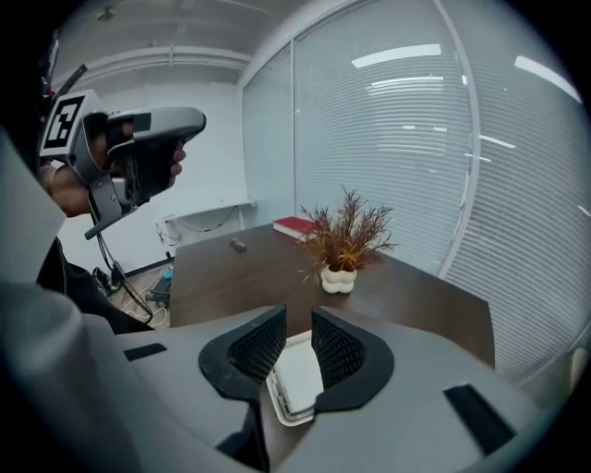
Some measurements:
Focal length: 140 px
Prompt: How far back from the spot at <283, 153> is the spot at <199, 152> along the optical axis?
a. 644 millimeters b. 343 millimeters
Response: b

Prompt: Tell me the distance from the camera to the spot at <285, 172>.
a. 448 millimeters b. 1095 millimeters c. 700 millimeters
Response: b

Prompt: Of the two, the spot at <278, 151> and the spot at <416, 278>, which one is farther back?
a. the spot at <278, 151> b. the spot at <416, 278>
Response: a

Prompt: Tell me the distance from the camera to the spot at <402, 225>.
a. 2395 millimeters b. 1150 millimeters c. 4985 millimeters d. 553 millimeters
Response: d

